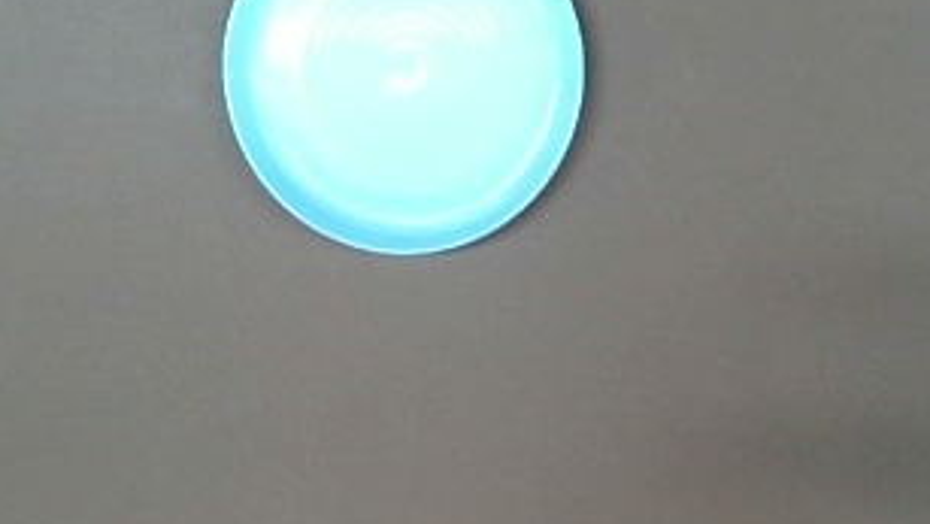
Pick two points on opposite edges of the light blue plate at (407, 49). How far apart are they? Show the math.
Actual size ≈ 18.3 cm
Edge pixels: (225, 68), (583, 68)
Size in pixels = 583 - 225 = 358 px
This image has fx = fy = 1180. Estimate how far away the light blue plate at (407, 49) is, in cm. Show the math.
Depth = focal length · actual size / size in pixels = 1180 · 18.3 / 358 = 60.3 cm
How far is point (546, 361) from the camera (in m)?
0.638
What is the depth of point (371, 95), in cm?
60.9
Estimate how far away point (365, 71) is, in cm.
60.6
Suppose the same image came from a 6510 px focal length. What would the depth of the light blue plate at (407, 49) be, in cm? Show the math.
Depth = focal length · actual size / size in pixels = 6510 · 18.3 / 358 = 332.8 cm
